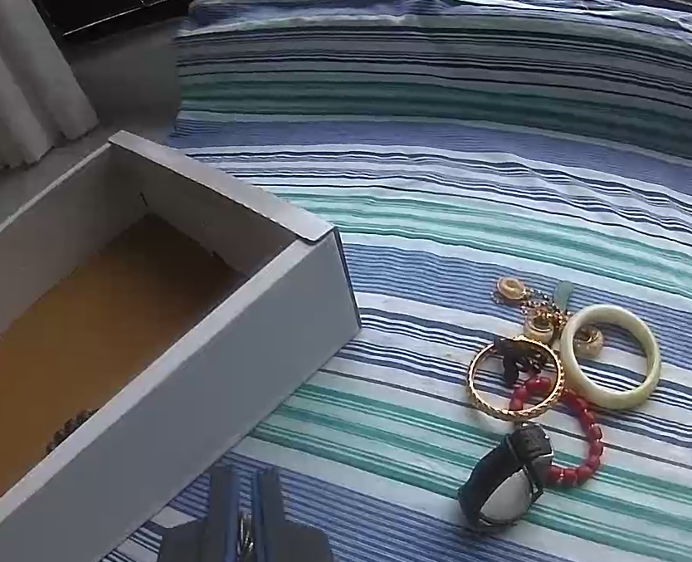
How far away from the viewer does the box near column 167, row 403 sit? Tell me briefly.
Roughly 26.6 cm from the viewpoint.
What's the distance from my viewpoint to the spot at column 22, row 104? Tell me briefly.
It's roughly 69.8 cm from the lens.
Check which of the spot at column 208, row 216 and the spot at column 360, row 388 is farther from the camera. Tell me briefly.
That's the spot at column 208, row 216.
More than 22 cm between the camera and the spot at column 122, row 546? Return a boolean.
true
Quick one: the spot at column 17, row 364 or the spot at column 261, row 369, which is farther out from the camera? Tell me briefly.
The spot at column 17, row 364, I'd say.
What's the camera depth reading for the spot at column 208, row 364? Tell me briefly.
About 27.7 cm from the camera.
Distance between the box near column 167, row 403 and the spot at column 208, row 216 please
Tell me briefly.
approx 19.1 cm
